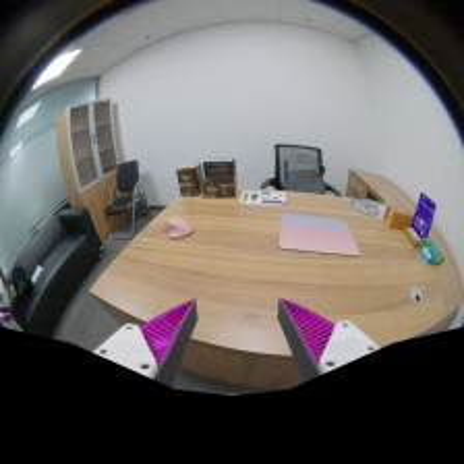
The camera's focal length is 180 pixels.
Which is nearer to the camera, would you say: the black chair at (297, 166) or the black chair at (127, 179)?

The black chair at (297, 166)

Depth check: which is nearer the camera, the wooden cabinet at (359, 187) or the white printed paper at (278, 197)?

The white printed paper

